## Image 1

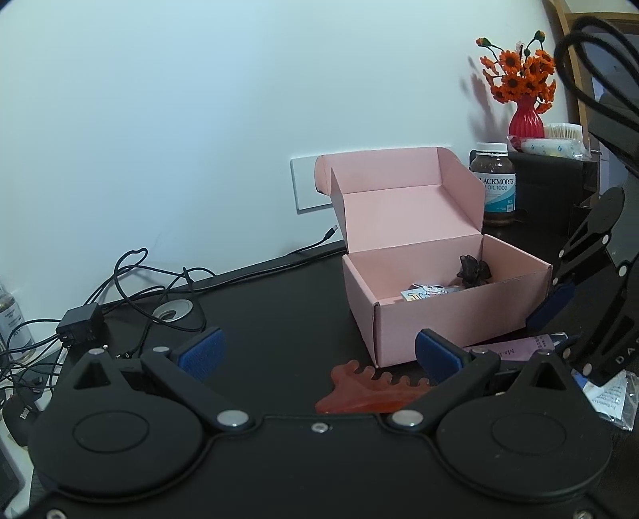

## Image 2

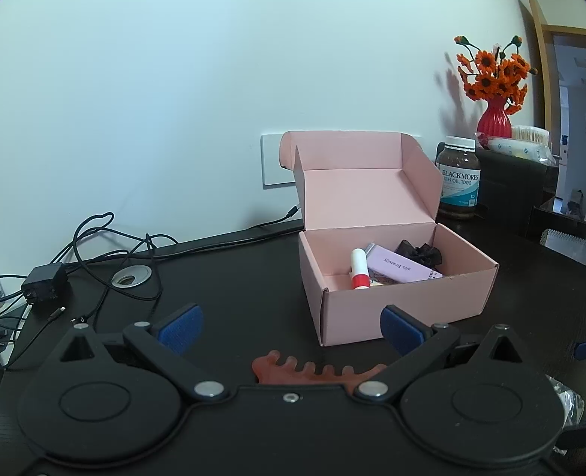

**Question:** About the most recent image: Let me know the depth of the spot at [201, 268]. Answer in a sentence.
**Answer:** As far as I can tell, the spot at [201, 268] is 13.9 in from the camera.

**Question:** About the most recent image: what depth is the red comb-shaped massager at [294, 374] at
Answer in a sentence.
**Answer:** Along the camera's viewing axis, the red comb-shaped massager at [294, 374] is 7.0 in out.

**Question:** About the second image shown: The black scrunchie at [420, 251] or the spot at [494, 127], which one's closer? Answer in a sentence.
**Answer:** The spot at [494, 127] and the black scrunchie at [420, 251] differ in depth, and the closer of them is the black scrunchie at [420, 251].

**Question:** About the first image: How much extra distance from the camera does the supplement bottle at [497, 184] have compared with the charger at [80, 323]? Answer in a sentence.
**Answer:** The depth gap between the charger at [80, 323] and the farther supplement bottle at [497, 184] is 8.4 in.

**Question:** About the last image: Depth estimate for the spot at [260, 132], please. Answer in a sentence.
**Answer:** As far as I can tell, the spot at [260, 132] is 18.1 in from the camera.

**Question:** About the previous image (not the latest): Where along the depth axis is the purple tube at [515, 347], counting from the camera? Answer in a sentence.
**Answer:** The camera is separated from the purple tube at [515, 347] by 8.1 in.

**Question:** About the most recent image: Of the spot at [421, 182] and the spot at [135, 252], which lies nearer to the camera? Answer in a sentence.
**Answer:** Weighing the spot at [421, 182] against the spot at [135, 252] for camera distance, the nearer is the spot at [421, 182].

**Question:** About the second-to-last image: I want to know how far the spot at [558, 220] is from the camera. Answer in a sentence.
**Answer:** The camera sees the spot at [558, 220] at a depth of 18.4 in.

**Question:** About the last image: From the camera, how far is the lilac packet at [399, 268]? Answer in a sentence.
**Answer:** The lilac packet at [399, 268] has a depth from the camera of 10.9 in.

